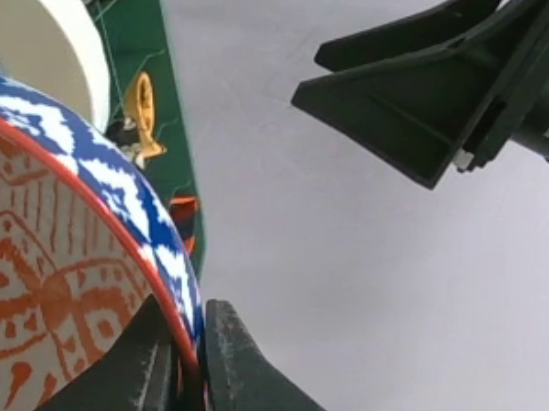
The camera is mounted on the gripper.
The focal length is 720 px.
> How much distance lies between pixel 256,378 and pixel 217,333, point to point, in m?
0.023m
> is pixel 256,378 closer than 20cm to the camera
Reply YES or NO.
YES
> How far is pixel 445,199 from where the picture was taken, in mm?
649mm
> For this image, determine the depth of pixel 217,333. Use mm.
121mm
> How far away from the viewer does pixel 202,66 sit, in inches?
23.6in
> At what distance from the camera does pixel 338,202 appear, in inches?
25.7in
